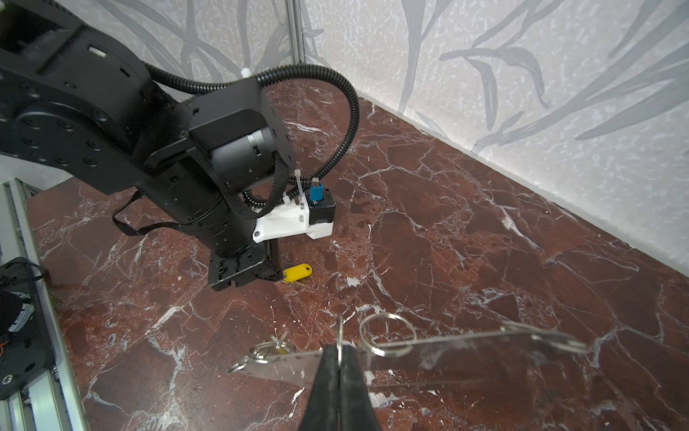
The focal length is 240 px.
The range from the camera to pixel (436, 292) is 36.0cm.
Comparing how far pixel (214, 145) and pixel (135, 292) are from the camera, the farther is pixel (135, 292).
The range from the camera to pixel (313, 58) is 75.7cm.
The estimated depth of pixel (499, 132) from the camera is 49.3cm.
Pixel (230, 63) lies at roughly 66.2cm from the camera.
